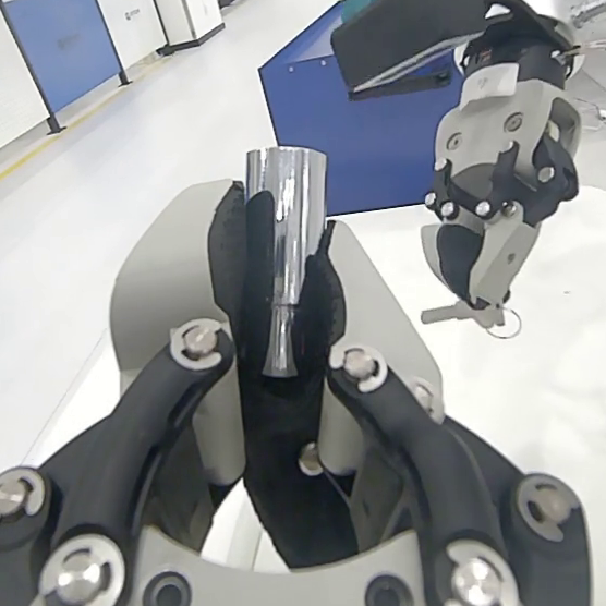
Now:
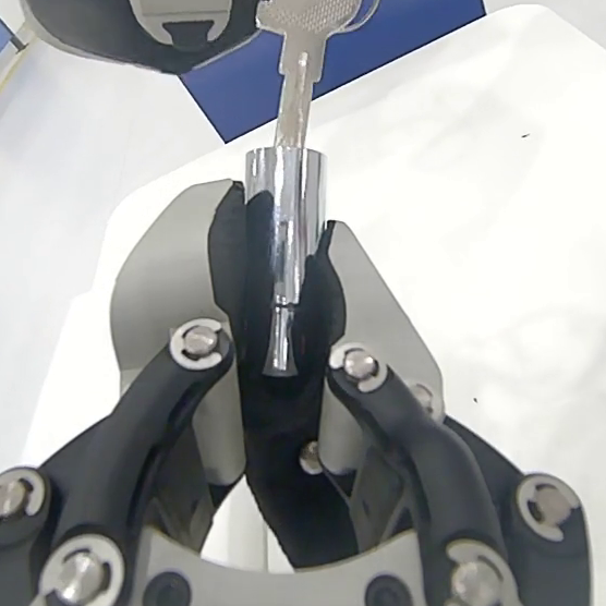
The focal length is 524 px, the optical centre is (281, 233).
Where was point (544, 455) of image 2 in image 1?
hidden
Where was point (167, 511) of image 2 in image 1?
on the gripper
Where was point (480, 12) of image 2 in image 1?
hidden
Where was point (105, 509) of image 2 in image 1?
on the gripper
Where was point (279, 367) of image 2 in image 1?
moved
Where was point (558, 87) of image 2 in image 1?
out of view
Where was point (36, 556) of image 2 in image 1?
on the gripper
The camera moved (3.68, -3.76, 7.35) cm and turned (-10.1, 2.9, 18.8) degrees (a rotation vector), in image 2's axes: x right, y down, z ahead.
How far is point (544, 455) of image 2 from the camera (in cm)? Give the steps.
Match in image 1: hidden, so can't triangulate
Estimated depth: about 28.5 cm
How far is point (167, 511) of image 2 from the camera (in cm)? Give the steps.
Match in image 1: it moves with the camera, so can't triangulate
Estimated depth: about 7.6 cm
